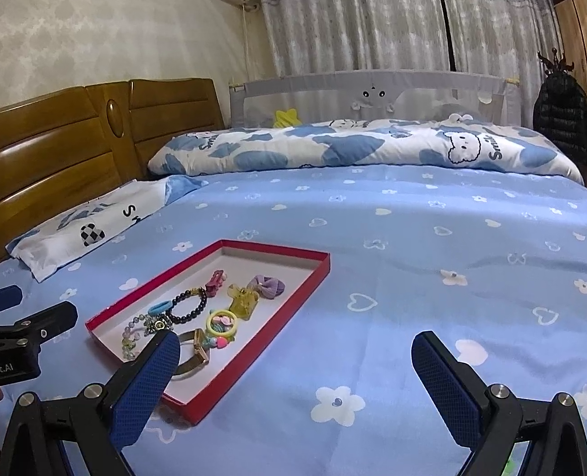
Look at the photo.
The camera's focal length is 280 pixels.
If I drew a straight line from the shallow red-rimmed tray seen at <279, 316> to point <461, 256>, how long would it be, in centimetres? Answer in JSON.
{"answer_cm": 30.2}
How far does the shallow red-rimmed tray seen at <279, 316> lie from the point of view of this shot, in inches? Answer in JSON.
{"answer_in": 11.2}
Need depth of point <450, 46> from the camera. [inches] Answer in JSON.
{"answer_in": 62.8}
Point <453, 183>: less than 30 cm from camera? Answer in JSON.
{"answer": false}
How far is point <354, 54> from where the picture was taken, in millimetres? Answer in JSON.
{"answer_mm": 1920}
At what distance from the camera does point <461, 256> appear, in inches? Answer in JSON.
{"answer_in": 15.1}
